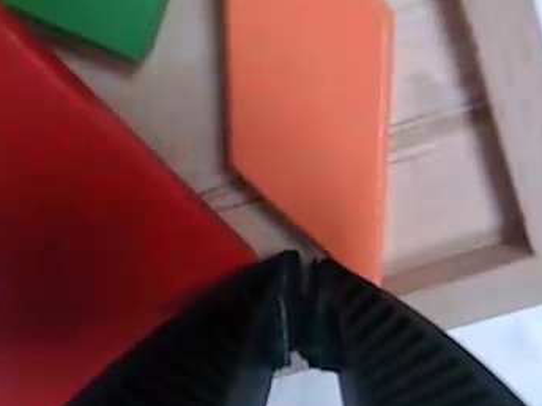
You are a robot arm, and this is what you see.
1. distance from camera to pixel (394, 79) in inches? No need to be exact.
That's 5 inches.
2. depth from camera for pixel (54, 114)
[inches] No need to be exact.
4 inches or so.
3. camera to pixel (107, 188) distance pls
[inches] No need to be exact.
5 inches from the camera.
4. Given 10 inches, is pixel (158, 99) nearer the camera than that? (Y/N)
Y
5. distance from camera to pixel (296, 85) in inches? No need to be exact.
Estimated at 4 inches.
